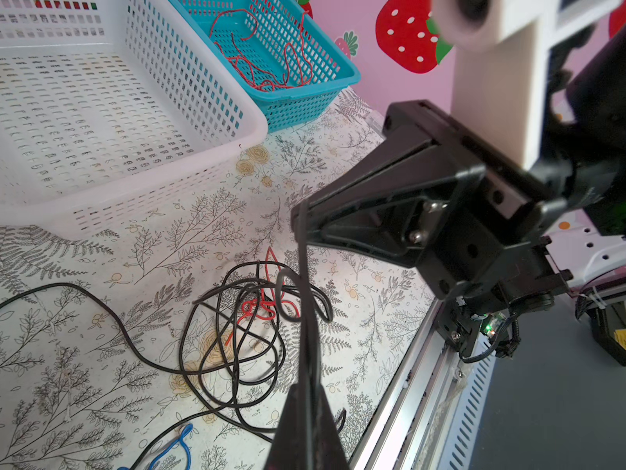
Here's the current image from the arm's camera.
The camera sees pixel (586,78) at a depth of 0.141 m.
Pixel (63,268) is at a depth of 0.256 m.
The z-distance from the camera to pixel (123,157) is 0.335 m.
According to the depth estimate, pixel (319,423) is 0.071 m from the camera.
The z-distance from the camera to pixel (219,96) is 0.343 m.
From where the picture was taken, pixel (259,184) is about 0.410 m away.
